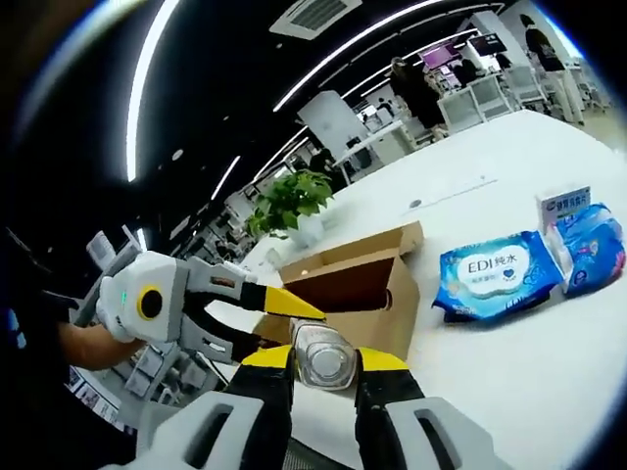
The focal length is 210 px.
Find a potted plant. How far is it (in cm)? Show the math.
Position in the image: (288, 210)
Edges: (258, 197), (319, 212)
Size in pixels = √((319 − 258)² + (212 − 197)²) = 63 px
Physical size ≈ 23.7 cm
Depth = focal length × physical size ÷ size in pixels = 210 × 23.7 ÷ 63 = 79.0 cm
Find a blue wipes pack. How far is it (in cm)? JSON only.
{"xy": [491, 279], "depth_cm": 19.5}
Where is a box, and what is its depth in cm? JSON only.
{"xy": [360, 283], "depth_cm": 34.5}
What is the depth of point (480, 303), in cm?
19.1
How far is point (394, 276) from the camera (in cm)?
25.3
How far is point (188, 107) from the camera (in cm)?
208.5
